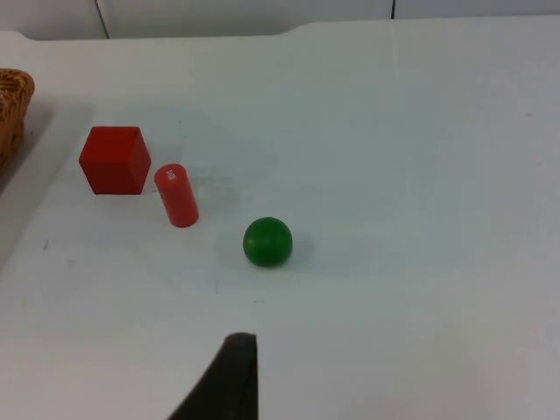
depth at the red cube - 19.9 inches.
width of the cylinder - 1.1 inches.
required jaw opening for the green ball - 1.6 inches.
